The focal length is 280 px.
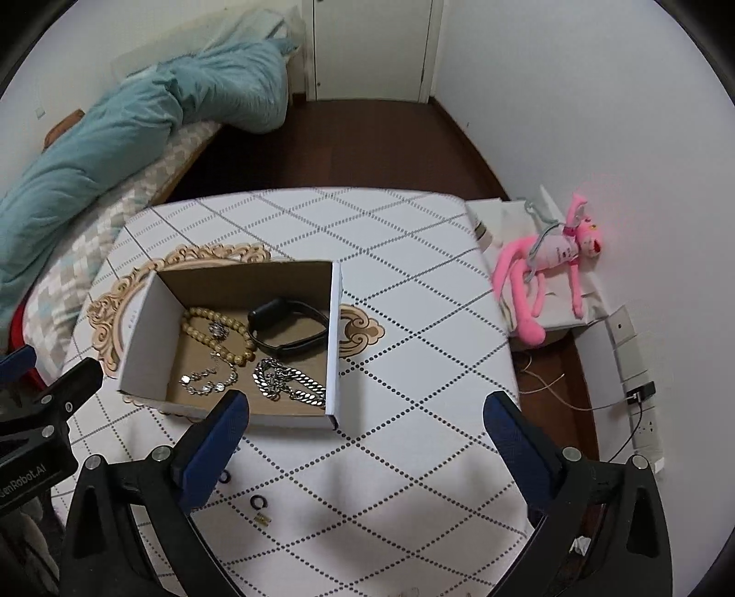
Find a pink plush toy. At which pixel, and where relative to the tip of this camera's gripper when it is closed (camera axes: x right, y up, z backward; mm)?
(551, 262), offset (475, 164, -475)

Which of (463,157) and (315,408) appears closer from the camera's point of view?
(315,408)

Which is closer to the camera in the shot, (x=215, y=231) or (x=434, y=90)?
(x=215, y=231)

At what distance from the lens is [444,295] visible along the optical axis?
11.53 inches

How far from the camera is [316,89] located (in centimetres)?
161.1

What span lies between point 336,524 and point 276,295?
20.7 cm

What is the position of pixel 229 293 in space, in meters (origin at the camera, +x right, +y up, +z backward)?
(-0.129, 0.017, -0.246)

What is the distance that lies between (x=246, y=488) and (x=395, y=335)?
196mm

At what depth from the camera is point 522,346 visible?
63.7 cm

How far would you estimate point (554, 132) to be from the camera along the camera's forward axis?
60.5cm

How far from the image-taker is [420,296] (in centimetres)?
29.0

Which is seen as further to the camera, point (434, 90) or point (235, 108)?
point (434, 90)

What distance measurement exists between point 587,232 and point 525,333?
324 mm

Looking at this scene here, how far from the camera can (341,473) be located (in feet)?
0.665

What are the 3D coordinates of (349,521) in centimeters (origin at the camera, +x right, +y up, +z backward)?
(-1.3, -16.8, -18.1)

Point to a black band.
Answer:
(294, 329)

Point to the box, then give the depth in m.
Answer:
(143, 331), 0.192 m

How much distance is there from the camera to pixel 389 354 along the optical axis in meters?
0.258

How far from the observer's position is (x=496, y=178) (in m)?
1.064

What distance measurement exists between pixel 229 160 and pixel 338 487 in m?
1.545
